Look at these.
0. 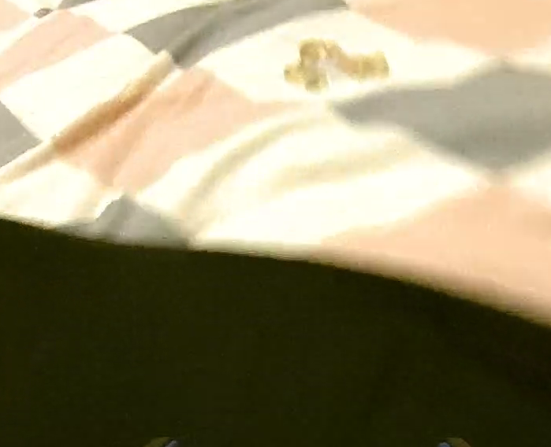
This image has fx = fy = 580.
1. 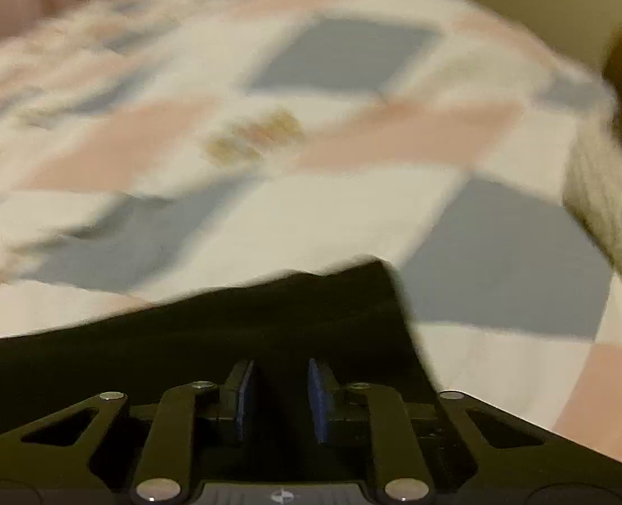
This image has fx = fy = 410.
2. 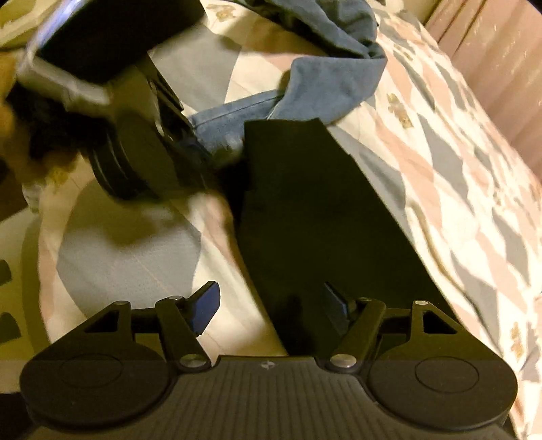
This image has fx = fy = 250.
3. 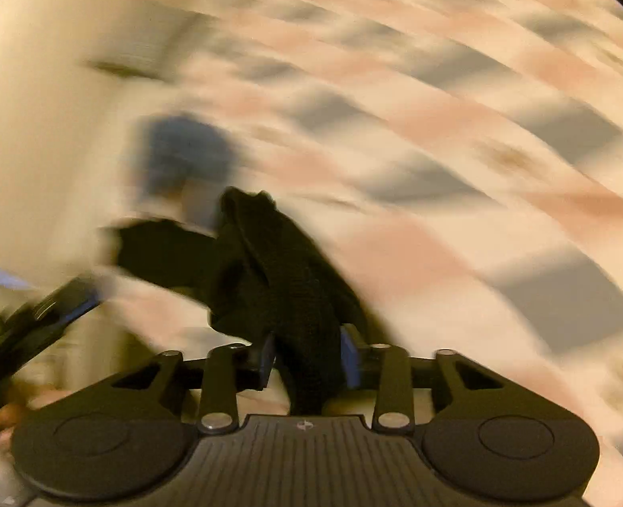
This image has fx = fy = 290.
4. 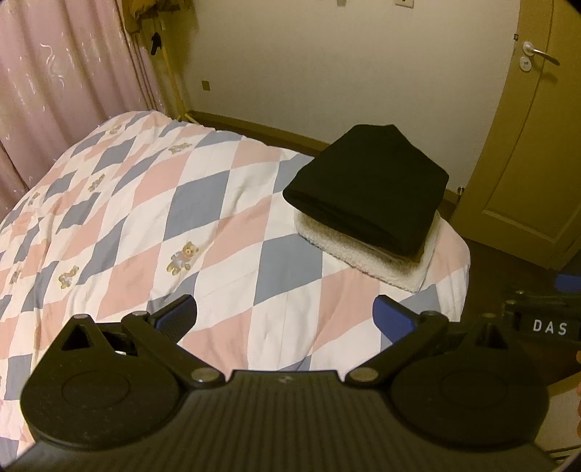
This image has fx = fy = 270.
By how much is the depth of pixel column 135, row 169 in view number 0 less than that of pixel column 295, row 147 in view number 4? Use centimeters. 138.4 centimeters
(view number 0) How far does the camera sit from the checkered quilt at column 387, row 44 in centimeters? roughly 44.1 centimeters
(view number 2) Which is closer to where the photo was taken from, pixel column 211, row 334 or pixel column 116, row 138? pixel column 116, row 138
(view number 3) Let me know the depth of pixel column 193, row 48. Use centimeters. roughly 98.4 centimeters
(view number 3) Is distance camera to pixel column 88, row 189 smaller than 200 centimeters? yes
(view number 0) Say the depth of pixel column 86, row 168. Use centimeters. roughly 42.7 centimeters
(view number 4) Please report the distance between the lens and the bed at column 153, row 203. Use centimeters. roughly 60.5 centimeters
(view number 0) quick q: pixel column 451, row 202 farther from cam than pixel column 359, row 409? yes
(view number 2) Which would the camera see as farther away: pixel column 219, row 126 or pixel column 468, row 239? pixel column 468, row 239
